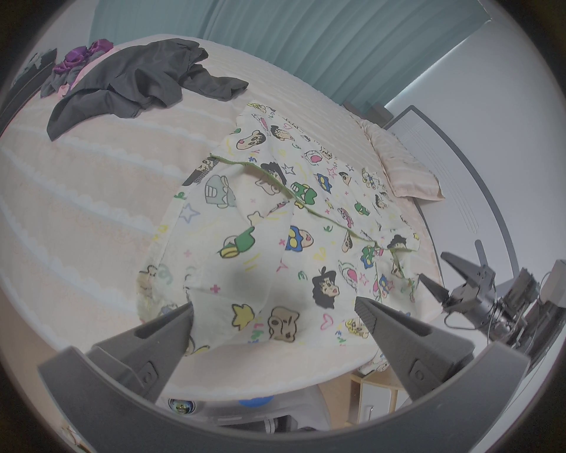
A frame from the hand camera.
### From where this photo was taken, how far away is the point at (383, 120)?
42.4 inches

### From where this photo was taken, how far away is the point at (297, 261)?
7.7 inches

### I need to know: is the point at (223, 191) nearer the camera than the point at (399, 168) is? Yes or no?
yes

